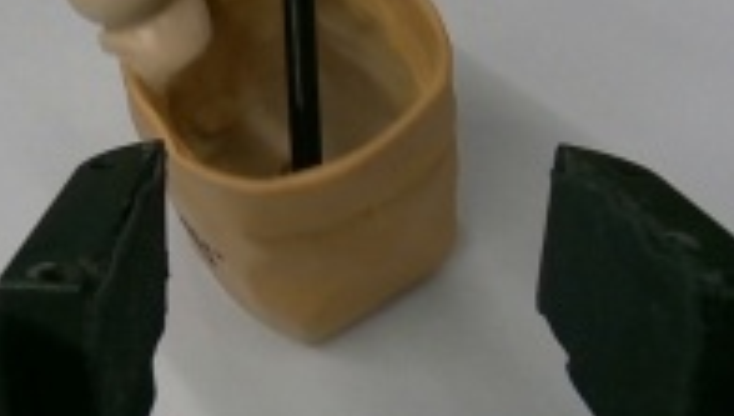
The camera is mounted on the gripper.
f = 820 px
<question>How far from the camera would you say the surface at 488,309 is? In centimetres, please.</question>
<answer>Approximately 21.5 cm.</answer>
<question>Depth to the surface at 117,133, please. In centimetres, please.</question>
<answer>Roughly 25.8 cm from the viewpoint.</answer>
<question>Checking: how far is the surface at 189,118 from my camera right now? In centimetres, please.</question>
<answer>Maybe 19.6 cm.</answer>
<question>How far is the tan holder at 342,245 from where the picture was taken? In centimetres, please.</question>
<answer>I'd estimate 17.7 cm.</answer>
<question>Determine the distance from the tan holder at 342,245 to the surface at 28,103. In centimetres, please.</question>
<answer>Roughly 15.2 cm in a straight line.</answer>
<question>Not the pixel distance, the real one: how far is the surface at 117,133 from the surface at 488,309? In centimetres, please.</question>
<answer>13.0 cm or so.</answer>
